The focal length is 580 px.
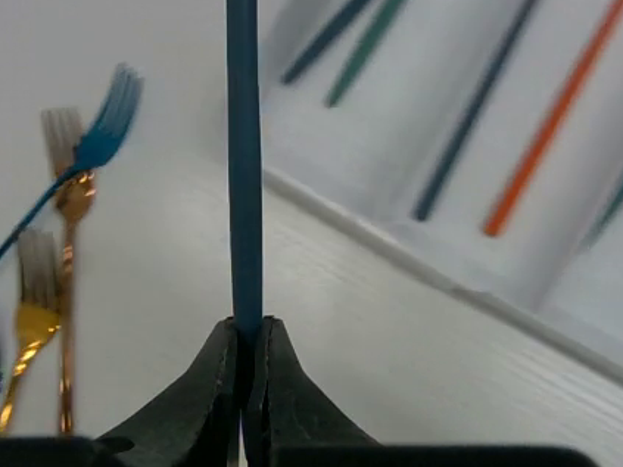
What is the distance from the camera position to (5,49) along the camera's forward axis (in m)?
0.334

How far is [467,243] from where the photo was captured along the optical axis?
27.9 cm

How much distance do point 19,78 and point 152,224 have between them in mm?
122

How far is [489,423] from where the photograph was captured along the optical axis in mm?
266

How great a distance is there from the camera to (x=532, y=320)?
272 millimetres

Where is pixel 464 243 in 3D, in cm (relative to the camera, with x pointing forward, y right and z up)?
(27.9, 7.2, -0.5)

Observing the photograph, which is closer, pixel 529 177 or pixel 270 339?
pixel 270 339

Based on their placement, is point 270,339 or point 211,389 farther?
point 270,339

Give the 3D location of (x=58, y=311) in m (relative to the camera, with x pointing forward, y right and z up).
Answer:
(0.299, -0.135, -0.041)

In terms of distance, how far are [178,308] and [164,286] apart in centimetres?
1.4

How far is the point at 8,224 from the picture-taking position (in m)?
0.313

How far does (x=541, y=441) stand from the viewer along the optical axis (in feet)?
0.861

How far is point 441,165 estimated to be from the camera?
0.286 m

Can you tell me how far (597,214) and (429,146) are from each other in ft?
0.270

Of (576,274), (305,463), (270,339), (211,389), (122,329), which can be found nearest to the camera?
(305,463)

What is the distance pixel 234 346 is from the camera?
4.77 inches

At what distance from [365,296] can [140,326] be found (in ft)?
0.380

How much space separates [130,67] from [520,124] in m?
0.208

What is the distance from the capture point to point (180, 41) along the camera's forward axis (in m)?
0.322

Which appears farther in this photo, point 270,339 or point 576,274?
point 576,274

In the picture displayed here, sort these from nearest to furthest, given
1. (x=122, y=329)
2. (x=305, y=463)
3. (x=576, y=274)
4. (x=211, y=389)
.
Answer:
1. (x=305, y=463)
2. (x=211, y=389)
3. (x=576, y=274)
4. (x=122, y=329)

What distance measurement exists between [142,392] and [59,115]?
160 millimetres

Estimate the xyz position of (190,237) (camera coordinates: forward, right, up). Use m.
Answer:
(0.300, -0.063, -0.002)
